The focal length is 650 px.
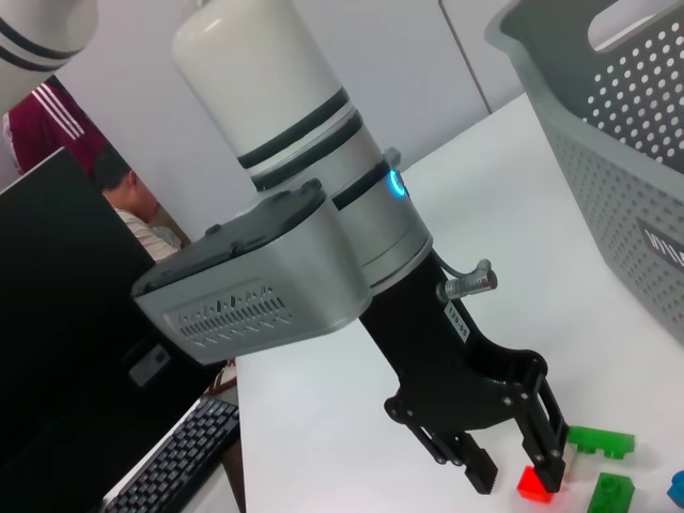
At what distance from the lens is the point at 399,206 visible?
26.9 cm

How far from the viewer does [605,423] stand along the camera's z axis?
37.1 cm

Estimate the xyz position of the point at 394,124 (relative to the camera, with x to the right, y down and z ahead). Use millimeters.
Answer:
(55, -159, 761)

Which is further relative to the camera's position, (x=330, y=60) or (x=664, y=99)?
(x=330, y=60)

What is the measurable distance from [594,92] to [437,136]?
1.139 feet

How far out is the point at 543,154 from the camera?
2.028ft

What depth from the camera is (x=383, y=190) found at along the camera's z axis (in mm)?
264

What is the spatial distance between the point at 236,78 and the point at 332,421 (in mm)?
318

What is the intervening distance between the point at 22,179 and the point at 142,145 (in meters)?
0.139

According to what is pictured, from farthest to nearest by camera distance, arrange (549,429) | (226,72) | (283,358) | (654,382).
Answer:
1. (283,358)
2. (654,382)
3. (549,429)
4. (226,72)

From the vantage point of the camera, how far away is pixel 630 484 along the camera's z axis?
33.1cm

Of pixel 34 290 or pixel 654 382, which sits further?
pixel 34 290

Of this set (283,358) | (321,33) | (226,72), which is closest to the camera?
(226,72)

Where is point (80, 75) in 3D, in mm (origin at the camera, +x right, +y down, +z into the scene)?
(-283, -196, 693)

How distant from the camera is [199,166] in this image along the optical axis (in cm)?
75.7

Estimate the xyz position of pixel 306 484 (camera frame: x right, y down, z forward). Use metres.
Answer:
(-0.030, 0.159, 0.461)

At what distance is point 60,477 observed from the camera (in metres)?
0.733

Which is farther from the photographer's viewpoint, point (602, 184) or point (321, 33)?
point (321, 33)

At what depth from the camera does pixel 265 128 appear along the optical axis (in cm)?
24.9

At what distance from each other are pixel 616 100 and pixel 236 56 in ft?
0.986

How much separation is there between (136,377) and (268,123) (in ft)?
1.961

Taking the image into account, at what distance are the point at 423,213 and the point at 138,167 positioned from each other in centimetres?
34.1

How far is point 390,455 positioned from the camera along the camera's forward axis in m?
0.438
